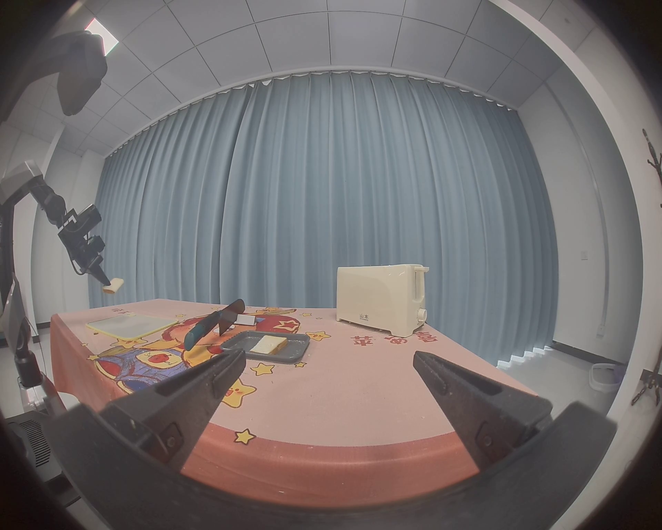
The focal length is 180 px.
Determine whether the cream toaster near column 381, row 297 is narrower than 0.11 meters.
No.
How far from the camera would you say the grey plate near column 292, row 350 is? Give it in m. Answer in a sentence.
The distance between the lens and the grey plate near column 292, row 350 is 0.306 meters.
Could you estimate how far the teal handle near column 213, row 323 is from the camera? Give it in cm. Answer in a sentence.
Along the camera's viewing axis, the teal handle near column 213, row 323 is 31.2 centimeters out.
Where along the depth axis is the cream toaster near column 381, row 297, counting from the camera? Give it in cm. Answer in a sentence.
Seen from the camera, the cream toaster near column 381, row 297 lies at a depth of 40.5 centimeters.
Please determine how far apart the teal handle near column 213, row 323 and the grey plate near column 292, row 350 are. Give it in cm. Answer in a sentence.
The distance from the teal handle near column 213, row 323 to the grey plate near column 292, row 350 is 16.9 centimeters.
